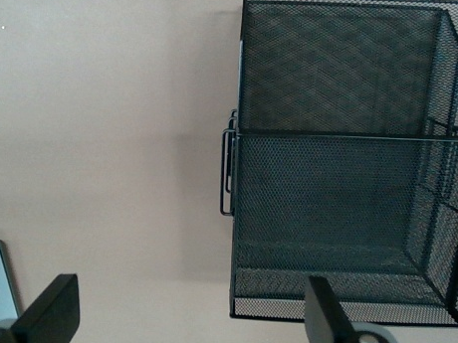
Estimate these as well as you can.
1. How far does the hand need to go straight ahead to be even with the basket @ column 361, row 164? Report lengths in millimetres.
345 mm
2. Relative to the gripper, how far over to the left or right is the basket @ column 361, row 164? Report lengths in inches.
7.9 in to the right
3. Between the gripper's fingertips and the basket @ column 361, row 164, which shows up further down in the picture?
the gripper's fingertips
